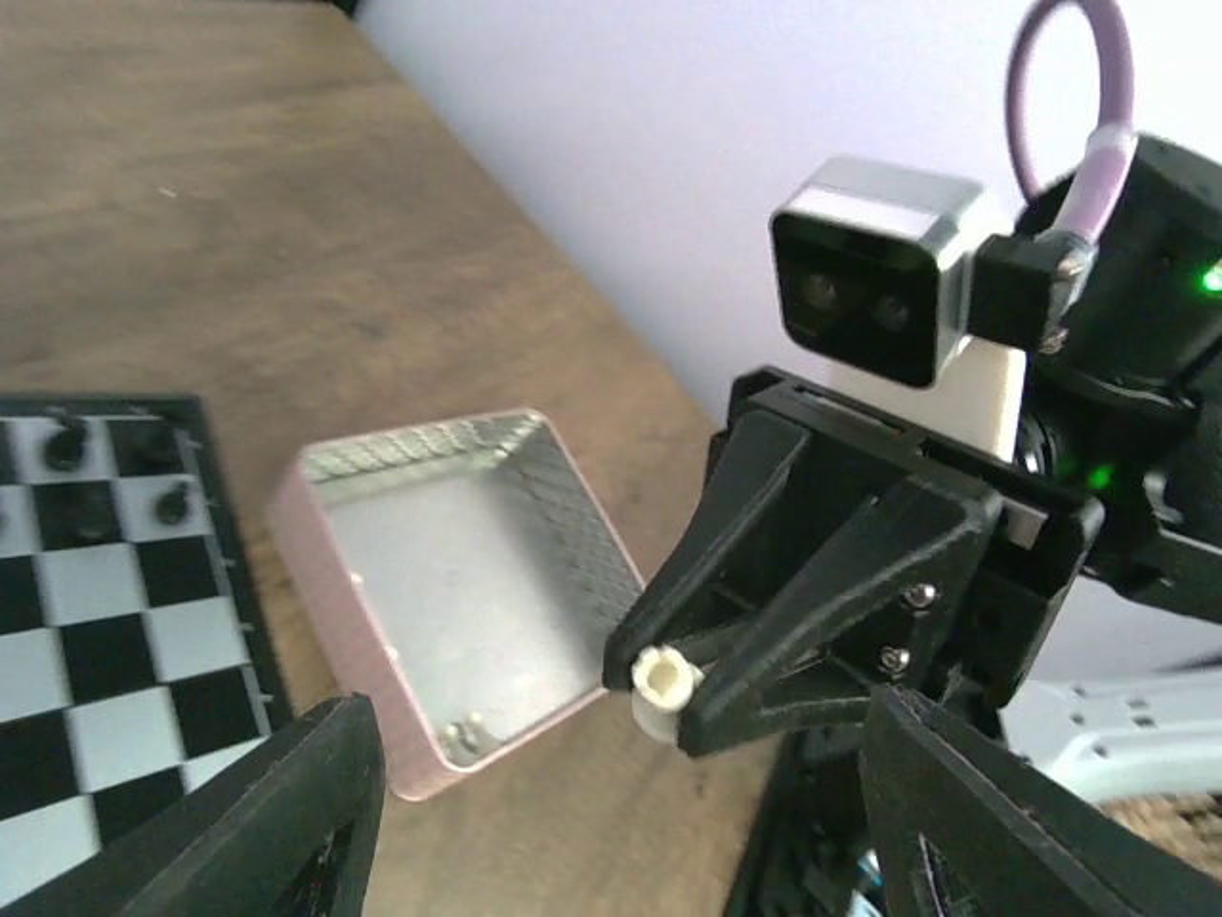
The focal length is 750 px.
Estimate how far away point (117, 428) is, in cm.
33.8
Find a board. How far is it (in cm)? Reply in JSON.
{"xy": [142, 682], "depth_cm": 29.2}
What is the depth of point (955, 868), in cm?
7.2
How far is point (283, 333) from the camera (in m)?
0.447
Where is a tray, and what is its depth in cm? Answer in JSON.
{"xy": [464, 574], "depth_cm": 43.4}
